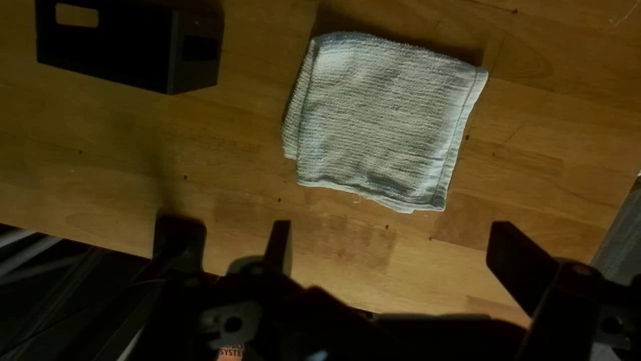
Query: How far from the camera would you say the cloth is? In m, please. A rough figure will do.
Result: 0.47
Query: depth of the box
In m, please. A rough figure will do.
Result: 0.39
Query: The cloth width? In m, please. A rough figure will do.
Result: 0.23
